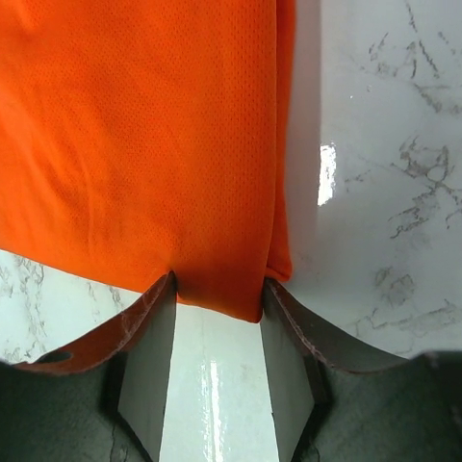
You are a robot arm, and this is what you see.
Operator: How far left or right should I steer the arm to line up with the cloth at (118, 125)? A rough figure will do.
Robot: 4 centimeters to the left.
